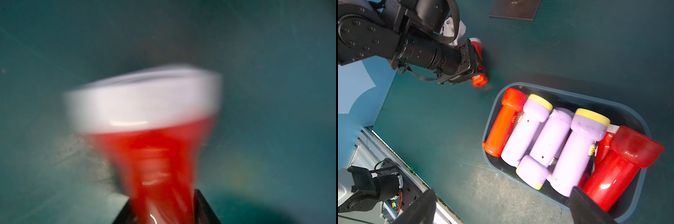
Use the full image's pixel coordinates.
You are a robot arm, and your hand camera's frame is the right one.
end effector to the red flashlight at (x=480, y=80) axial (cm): 31
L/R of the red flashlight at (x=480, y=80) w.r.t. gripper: left
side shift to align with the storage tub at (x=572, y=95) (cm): 12 to the right
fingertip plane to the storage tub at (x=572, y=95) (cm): 17
